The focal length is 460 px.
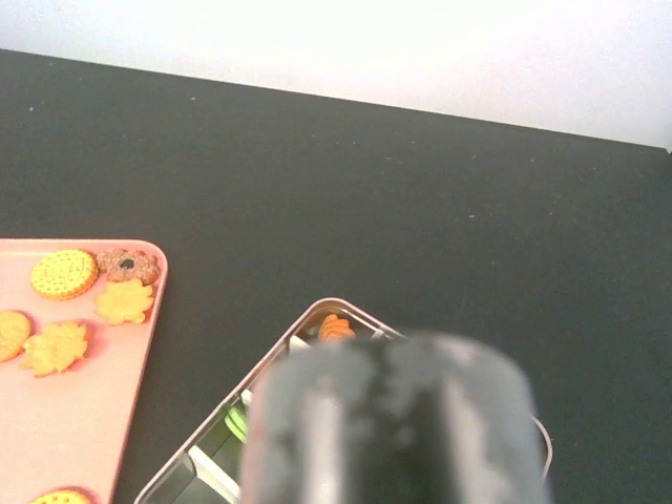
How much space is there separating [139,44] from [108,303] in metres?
0.41

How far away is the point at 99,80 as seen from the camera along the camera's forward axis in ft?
1.91

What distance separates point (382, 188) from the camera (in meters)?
0.48

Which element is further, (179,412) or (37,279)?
(37,279)

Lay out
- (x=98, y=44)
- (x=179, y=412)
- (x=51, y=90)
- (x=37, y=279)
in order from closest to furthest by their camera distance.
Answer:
(x=179, y=412) → (x=37, y=279) → (x=51, y=90) → (x=98, y=44)

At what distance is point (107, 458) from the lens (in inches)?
11.86

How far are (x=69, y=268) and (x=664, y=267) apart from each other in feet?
1.80

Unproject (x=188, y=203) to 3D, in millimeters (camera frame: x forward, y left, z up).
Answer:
(454, 142, 48)

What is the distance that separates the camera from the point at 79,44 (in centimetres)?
62.3

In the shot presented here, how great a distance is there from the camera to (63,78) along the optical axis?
581 mm

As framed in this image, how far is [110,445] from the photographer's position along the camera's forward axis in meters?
0.31

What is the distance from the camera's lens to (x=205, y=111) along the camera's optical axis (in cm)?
55.1

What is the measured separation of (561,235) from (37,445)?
472 mm

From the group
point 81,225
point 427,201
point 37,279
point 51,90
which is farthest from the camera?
point 51,90

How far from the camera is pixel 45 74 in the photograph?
22.96 inches

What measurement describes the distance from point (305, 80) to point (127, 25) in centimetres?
23.0

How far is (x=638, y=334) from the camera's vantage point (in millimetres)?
380

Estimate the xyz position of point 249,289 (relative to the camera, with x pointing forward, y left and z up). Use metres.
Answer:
(0.392, 0.072, -0.032)

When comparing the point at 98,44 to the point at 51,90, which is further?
the point at 98,44

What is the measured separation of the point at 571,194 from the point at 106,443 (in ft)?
1.63

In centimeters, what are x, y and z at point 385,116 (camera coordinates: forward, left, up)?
(56.9, -6.4, 17.1)

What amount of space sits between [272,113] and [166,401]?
35.9cm

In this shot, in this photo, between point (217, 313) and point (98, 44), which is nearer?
point (217, 313)
